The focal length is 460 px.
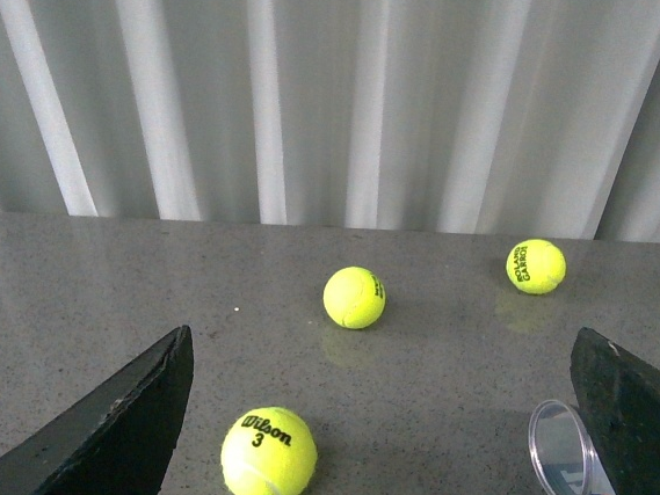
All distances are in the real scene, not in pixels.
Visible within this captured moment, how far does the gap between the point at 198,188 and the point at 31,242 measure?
0.23 meters

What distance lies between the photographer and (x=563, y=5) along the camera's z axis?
1.836 feet

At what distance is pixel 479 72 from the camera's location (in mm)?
595

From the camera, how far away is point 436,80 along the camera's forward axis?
0.61 m

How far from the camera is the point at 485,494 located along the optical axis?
0.35 m

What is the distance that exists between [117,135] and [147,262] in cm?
20.9

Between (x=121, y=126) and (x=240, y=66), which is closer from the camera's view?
(x=240, y=66)

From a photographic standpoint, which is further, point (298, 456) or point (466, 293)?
point (466, 293)

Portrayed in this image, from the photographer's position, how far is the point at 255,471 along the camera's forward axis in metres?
0.31

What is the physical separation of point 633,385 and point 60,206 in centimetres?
82.1

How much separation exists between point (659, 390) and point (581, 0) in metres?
0.63

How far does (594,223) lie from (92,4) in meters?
0.76

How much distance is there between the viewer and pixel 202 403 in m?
0.42

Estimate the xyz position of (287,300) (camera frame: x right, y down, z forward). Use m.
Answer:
(-0.051, 0.063, 0.550)

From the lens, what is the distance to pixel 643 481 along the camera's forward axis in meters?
0.08

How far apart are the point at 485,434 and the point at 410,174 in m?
0.39

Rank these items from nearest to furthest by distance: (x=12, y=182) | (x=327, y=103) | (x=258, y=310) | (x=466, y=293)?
(x=258, y=310) < (x=466, y=293) < (x=327, y=103) < (x=12, y=182)

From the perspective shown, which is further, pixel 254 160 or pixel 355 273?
pixel 254 160

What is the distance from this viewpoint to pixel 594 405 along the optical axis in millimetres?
91

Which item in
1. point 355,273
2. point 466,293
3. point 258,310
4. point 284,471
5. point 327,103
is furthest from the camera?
point 327,103

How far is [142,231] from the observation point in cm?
67.5

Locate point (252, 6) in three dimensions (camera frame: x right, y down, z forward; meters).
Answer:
(-0.092, -0.286, 0.548)

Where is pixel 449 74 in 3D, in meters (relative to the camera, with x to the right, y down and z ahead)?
(0.158, -0.229, 0.609)
